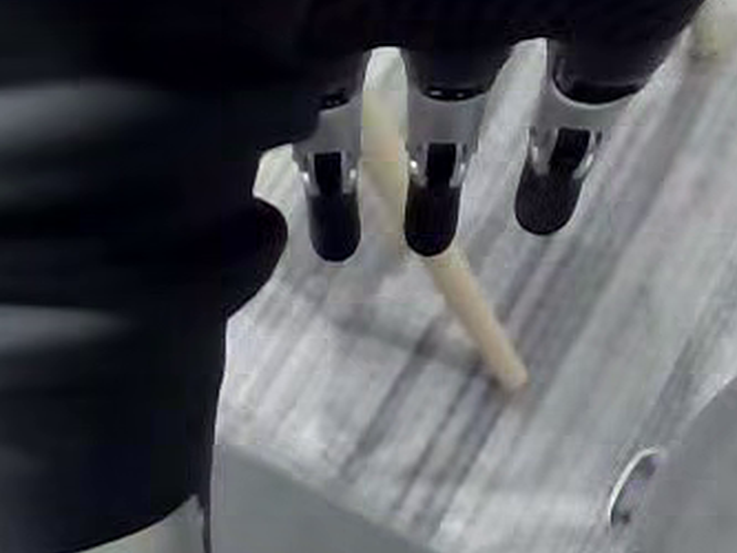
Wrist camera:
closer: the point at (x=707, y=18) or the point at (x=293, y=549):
The point at (x=293, y=549).
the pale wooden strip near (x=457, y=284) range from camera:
43 cm.
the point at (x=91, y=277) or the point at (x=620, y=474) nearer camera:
The point at (x=91, y=277).
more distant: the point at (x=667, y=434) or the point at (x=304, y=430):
The point at (x=304, y=430).
